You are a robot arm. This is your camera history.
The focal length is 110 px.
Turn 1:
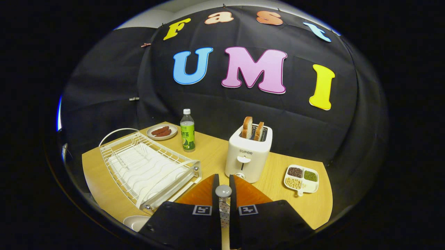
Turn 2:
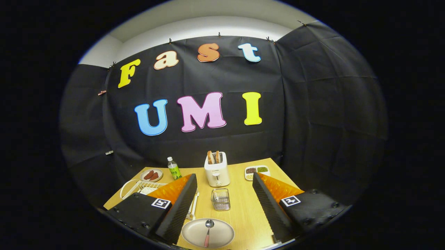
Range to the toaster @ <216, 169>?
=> About 0.531 m
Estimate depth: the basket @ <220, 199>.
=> About 0.428 m
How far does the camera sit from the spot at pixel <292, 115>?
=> About 0.898 m
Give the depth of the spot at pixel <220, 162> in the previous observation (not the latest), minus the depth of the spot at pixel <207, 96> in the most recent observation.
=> -0.372 m
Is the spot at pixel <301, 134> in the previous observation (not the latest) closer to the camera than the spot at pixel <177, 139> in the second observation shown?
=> Yes
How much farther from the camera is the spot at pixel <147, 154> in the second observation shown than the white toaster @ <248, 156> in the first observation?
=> 0.540 m
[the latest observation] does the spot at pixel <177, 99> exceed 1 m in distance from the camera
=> No
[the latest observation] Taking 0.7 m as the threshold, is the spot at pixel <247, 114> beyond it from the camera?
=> Yes
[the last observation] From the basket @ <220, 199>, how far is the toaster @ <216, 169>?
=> About 0.175 m
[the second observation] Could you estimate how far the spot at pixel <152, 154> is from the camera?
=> About 0.830 m
